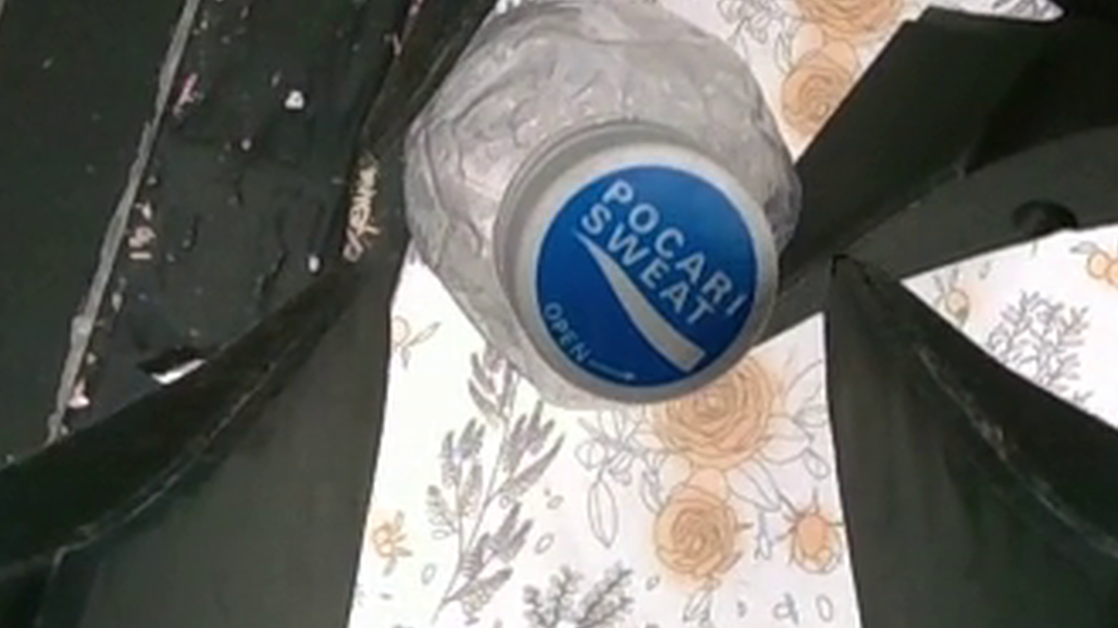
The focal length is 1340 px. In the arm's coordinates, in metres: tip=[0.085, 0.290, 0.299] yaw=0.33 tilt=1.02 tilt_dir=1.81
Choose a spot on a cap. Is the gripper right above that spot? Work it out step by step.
Cap: at (637, 252)
Spot straight below the gripper: (607, 288)
Error right in the picture ≈ 0.002 m
Error up in the picture ≈ 0.003 m
Picture right, in the arm's axes = (cos(yaw), sin(yaw)) = (cos(0.33), sin(0.33)) = (0.946, 0.324)
Picture up, in the arm's axes = (-sin(yaw), cos(yaw)) = (-0.324, 0.946)
Move = error right * picture right + error up * picture up = 0.002 * (0.946, 0.324) + 0.003 * (-0.324, 0.946) = (0.001, 0.003) m
New position = tip + move = (0.085, 0.290) + (0.001, 0.003) = (0.086, 0.293) m
Length of the move = sqrt(0.001^2 + 0.003^2) = 0.003 m
Lined up (within 0.02 m)? 0.003 < 0.02, so yes
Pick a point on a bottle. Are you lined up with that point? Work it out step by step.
Bottle: at (599, 168)
Spot straight below the gripper: (607, 288)
Error right in the picture ≈ -0.002 m
Error up in the picture ≈ 0.013 m
Picture right, in the arm's axes = (cos(yaw), sin(yaw)) = (cos(0.33), sin(0.33)) = (0.946, 0.324)
Picture up, in the arm's axes = (-sin(yaw), cos(yaw)) = (-0.324, 0.946)
Move = error right * picture right + error up * picture up = -0.002 * (0.946, 0.324) + 0.013 * (-0.324, 0.946) = (-0.006, 0.012) m
New position = tip + move = (0.085, 0.290) + (-0.006, 0.012) = (0.079, 0.302) m
Length of the move = sqrt((-0.006)^2 + 0.012^2) = 0.013 m
Lined up (within 0.02 m)? 0.013 < 0.02, so yes
